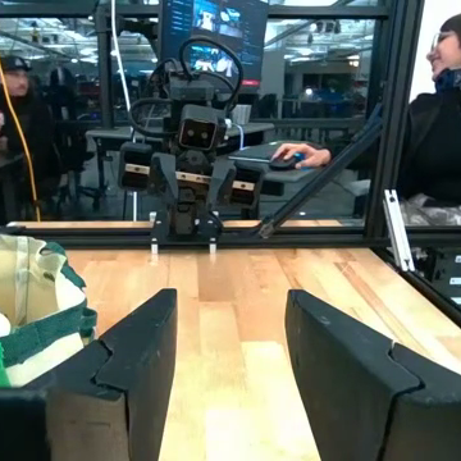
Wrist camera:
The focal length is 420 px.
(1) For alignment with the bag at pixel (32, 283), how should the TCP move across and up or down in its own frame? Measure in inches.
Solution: 6.7 inches to the left and 5.2 inches down.
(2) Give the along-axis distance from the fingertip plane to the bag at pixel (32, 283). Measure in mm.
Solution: 276 millimeters.
